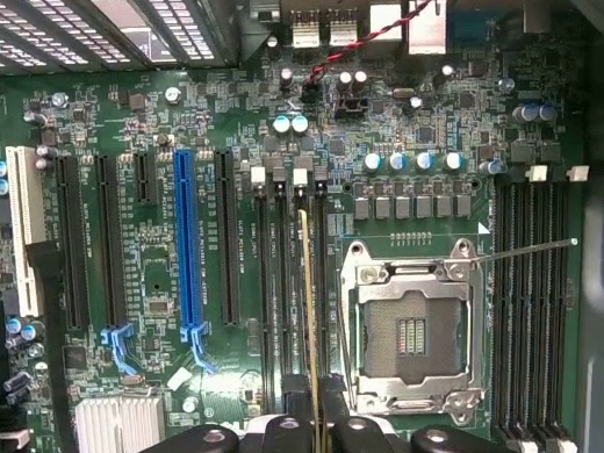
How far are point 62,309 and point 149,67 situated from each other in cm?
13.6

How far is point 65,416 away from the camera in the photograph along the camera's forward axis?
0.244m

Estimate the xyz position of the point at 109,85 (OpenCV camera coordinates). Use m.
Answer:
(-0.100, -0.074, 0.239)

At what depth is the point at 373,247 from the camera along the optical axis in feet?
0.804

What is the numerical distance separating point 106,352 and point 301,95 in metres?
0.174

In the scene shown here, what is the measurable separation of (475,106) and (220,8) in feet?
0.454

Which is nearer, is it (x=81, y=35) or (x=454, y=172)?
(x=81, y=35)

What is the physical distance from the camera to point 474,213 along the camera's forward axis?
0.804ft

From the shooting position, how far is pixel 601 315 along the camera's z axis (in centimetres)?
23.9

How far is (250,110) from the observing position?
9.50 inches

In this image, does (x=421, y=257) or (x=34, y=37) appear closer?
(x=34, y=37)

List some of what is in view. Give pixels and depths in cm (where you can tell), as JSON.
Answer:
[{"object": "empty processor socket", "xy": [410, 336], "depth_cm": 24.6}, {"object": "ram", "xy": [310, 311]}, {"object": "green motherboard", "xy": [155, 265], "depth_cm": 24.4}]

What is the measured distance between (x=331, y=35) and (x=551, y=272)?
6.66 inches

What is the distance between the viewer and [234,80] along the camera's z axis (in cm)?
24.0

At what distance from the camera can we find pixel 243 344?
0.246m

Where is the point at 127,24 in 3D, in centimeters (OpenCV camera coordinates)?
(-7.0, -8.0, 18.4)

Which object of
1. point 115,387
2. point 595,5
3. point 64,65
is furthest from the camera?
point 115,387

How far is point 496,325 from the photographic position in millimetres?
247
